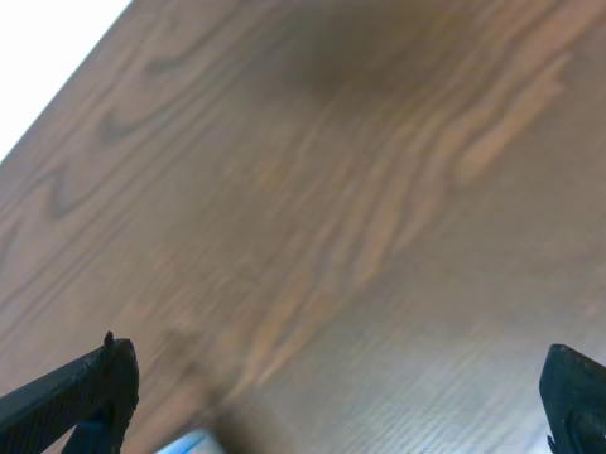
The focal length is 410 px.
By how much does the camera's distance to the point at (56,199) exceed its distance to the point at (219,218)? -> 61 mm
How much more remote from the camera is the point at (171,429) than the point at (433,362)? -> 70 mm
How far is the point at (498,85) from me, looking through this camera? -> 287 mm
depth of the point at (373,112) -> 318 mm
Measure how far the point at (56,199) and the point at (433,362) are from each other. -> 380 mm
